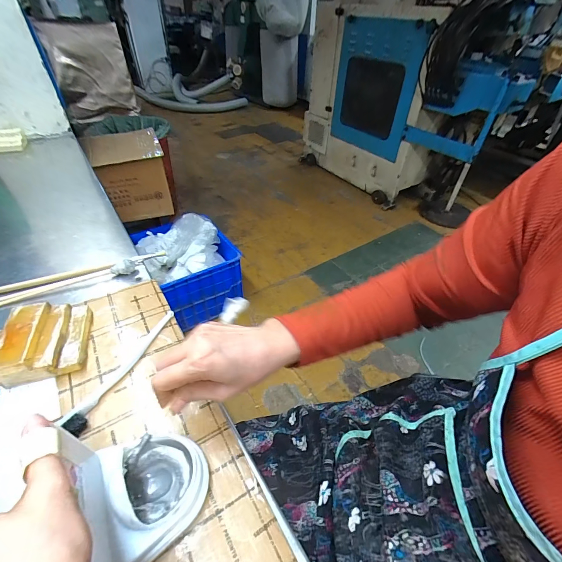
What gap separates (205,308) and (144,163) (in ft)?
2.130

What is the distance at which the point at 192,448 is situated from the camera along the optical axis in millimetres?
281

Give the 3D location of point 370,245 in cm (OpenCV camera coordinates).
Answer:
(60.7, -24.2, 201.8)

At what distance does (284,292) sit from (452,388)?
49.21 inches

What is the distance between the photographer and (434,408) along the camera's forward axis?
35.2 cm

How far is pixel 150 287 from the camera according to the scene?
463 mm

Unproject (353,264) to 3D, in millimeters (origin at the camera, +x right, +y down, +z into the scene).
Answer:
(448, -103, 1837)

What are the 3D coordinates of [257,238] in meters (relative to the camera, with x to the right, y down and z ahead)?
(-0.159, -0.288, 2.034)

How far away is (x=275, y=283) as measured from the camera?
1.663 metres

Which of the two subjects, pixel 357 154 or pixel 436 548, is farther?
pixel 357 154

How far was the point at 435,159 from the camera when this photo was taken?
229.8 centimetres

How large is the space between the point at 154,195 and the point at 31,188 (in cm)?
54.9

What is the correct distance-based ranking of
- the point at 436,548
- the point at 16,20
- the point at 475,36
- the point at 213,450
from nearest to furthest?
the point at 436,548 < the point at 213,450 < the point at 16,20 < the point at 475,36

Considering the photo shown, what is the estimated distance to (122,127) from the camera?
6.299 feet

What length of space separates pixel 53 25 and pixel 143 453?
6.889 ft

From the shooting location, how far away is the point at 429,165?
2.335 metres

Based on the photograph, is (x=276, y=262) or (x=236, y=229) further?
(x=236, y=229)

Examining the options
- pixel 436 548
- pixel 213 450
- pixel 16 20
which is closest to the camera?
pixel 436 548

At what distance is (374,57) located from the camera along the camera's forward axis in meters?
2.039

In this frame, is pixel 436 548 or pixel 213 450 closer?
pixel 436 548

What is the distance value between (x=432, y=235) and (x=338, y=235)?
682mm

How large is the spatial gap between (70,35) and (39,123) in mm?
1018

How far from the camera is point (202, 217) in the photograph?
4.824 feet
